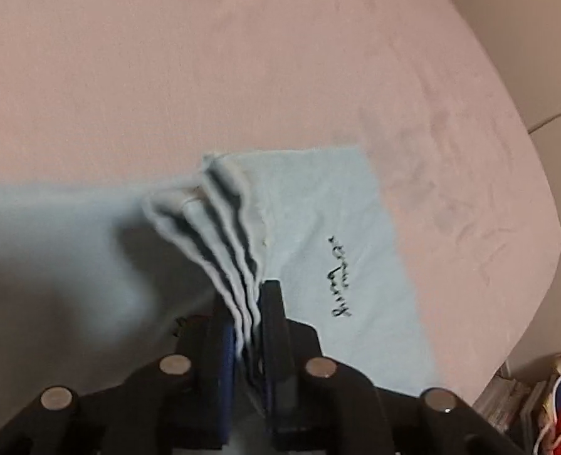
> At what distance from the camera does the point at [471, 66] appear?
It's roughly 57.2 cm from the lens.
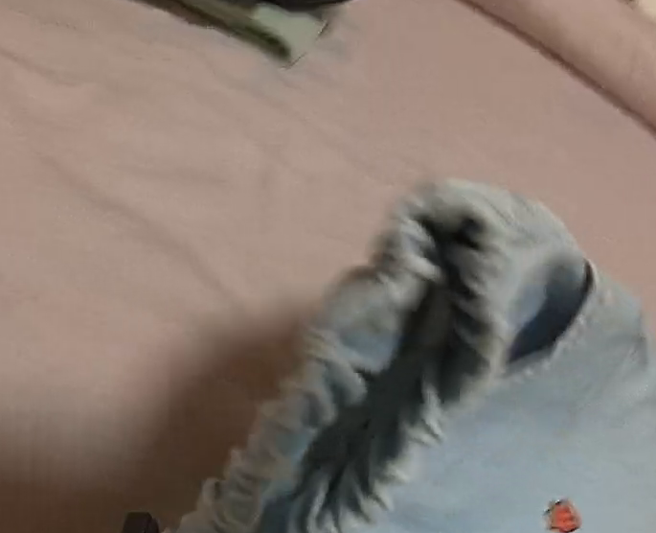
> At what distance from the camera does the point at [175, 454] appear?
It's roughly 14.1 cm from the lens.
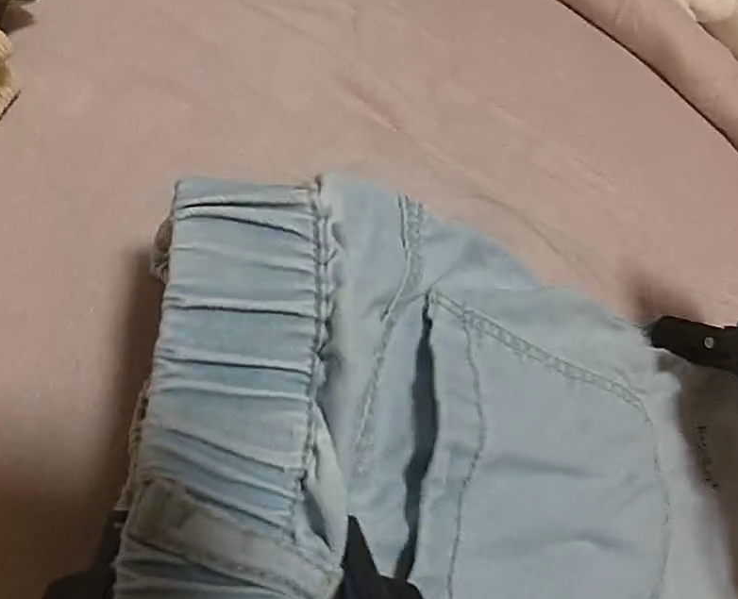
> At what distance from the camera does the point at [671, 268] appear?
It's roughly 32.3 cm from the lens.
